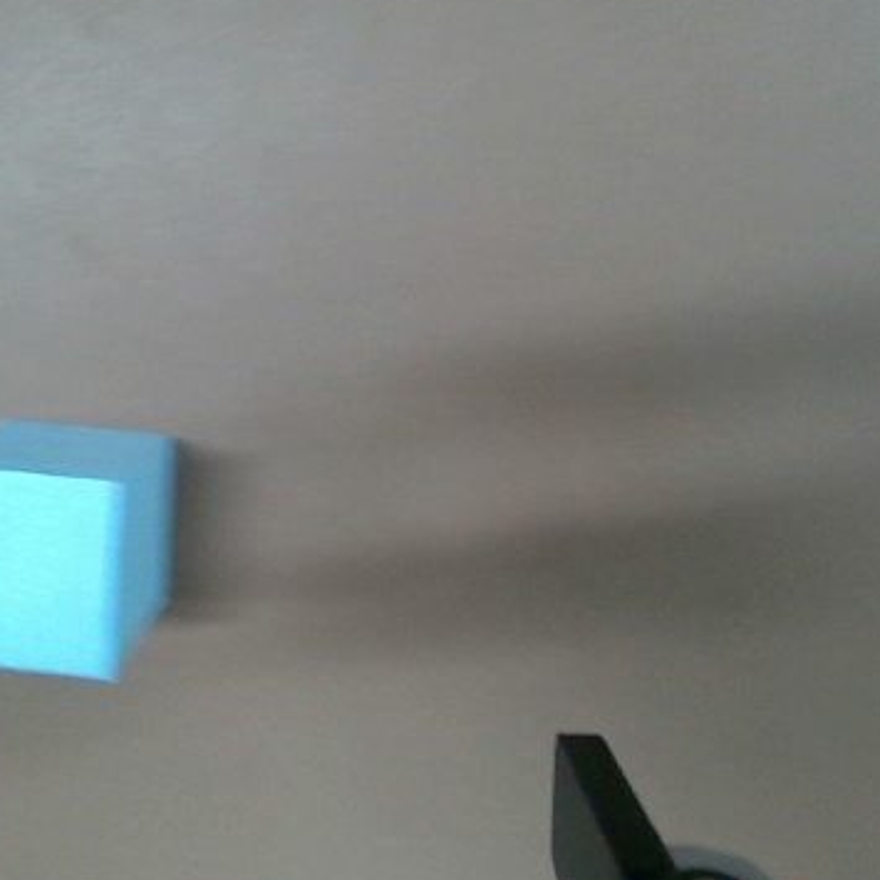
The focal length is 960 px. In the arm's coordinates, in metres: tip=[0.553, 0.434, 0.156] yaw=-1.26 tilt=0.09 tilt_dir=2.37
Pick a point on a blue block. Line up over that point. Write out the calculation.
Blue block: pixel (43, 521)
Spot straight below the gripper: (345, 504)
Error right in the image ≈ -0.073 m
Error up in the image ≈ 0.016 m
Image right, in the arm's axes = (cos(yaw), sin(yaw)) = (cos(-1.26), sin(-1.26)) = (0.306, -0.952)
Image up, in the arm's axes = (-sin(yaw), cos(yaw)) = (0.952, 0.306)
Move = error right × image right + error up × image up = -0.073 × (0.306, -0.952) + 0.016 × (0.952, 0.306) = (-0.007, 0.074) m
Goal = tip + move = (0.553, 0.434) + (-0.007, 0.074) = (0.546, 0.508) m
Distance to move = √((-0.007)² + 0.074²) = 0.074 m
Lined up already (within 0.02 m)? 0.074 ≥ 0.02, so no
